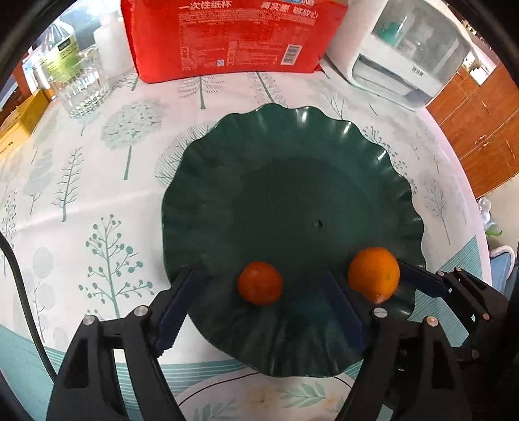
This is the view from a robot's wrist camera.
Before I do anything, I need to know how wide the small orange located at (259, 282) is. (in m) 0.029 meters
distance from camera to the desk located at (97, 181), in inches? 5.8 inches
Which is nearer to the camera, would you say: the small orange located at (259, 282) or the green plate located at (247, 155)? The small orange
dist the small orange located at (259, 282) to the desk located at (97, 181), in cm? 17.8 centimeters
